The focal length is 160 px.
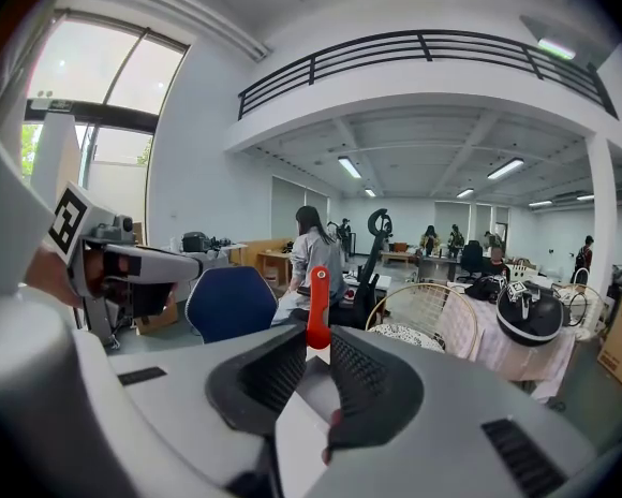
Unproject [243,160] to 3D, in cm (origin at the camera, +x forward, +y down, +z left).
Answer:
(278.8, -170.2, 131.0)

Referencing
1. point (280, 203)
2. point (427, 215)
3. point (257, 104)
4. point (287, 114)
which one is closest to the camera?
point (287, 114)

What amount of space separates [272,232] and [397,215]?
4043mm

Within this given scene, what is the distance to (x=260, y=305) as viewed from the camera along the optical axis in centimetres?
80.5

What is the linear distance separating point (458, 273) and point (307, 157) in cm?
502.0

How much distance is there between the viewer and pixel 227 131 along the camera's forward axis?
2.31 m

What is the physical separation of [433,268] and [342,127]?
3.47 m

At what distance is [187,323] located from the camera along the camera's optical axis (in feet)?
4.83

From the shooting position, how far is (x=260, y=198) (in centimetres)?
326.0

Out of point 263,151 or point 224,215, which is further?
point 263,151

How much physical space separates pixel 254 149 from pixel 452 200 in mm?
5719

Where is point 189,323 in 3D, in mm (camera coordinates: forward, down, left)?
(1479, 824, 1361)

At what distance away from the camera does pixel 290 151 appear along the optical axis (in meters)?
3.13

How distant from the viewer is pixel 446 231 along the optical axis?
13.707 feet

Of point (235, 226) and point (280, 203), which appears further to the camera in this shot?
point (280, 203)

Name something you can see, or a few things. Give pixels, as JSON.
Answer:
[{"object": "knife", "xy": [319, 295]}]

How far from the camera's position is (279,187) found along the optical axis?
3694 mm

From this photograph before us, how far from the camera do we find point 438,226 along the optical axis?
4314 mm
